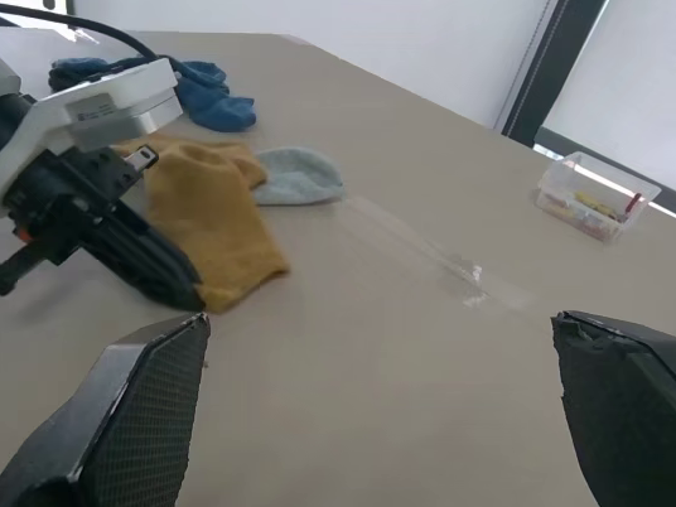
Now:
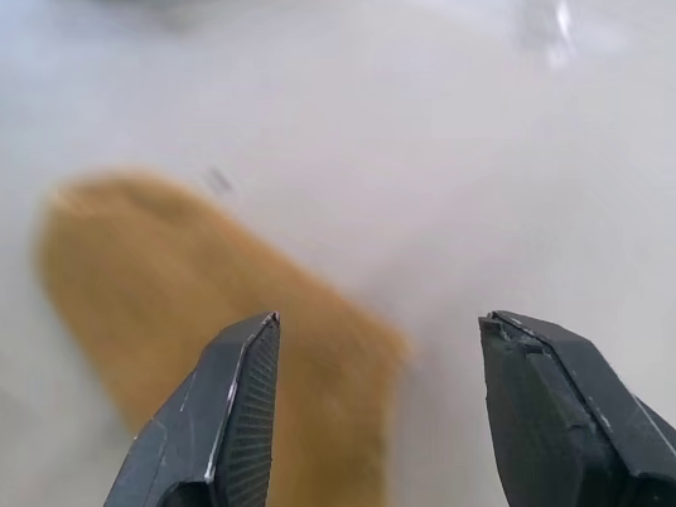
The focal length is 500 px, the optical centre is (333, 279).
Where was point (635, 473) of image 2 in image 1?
on the gripper
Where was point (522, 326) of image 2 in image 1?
on the gripper
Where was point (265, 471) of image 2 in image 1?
on the gripper
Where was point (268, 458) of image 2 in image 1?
on the gripper
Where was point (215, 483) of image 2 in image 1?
on the gripper
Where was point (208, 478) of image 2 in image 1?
on the gripper
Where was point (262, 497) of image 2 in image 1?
on the gripper
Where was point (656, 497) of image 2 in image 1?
on the gripper
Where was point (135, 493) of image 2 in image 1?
on the gripper
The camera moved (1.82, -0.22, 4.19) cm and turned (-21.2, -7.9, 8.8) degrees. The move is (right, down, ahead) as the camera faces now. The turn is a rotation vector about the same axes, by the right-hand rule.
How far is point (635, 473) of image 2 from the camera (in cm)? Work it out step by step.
Same point in image 1: it moves with the camera, so can't triangulate
Depth by eye: about 5.7 cm
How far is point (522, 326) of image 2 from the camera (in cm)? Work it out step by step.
Same point in image 1: it moves with the camera, so can't triangulate
Depth by eye: about 8.4 cm
